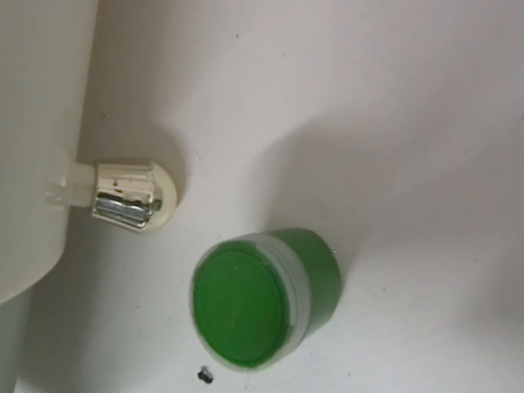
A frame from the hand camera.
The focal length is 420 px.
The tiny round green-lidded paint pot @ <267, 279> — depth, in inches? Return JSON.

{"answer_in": 4.2}

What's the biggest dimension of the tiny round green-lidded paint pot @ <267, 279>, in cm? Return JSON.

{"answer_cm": 4.3}

